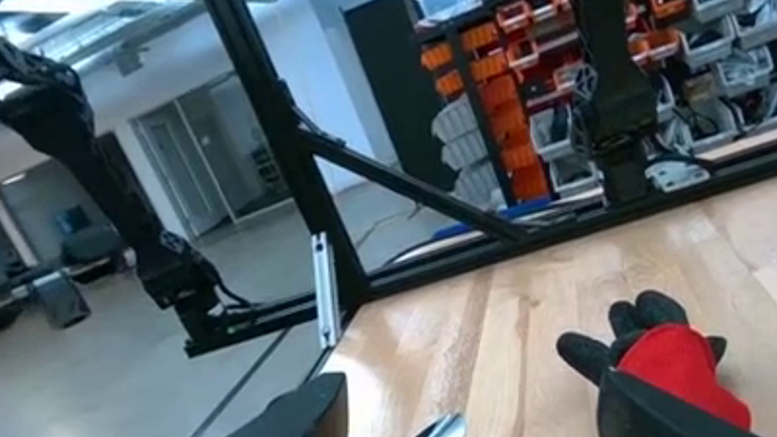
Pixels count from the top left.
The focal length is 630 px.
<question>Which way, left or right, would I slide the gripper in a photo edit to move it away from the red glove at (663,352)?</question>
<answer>left</answer>
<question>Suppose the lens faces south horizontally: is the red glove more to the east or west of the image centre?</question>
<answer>west</answer>
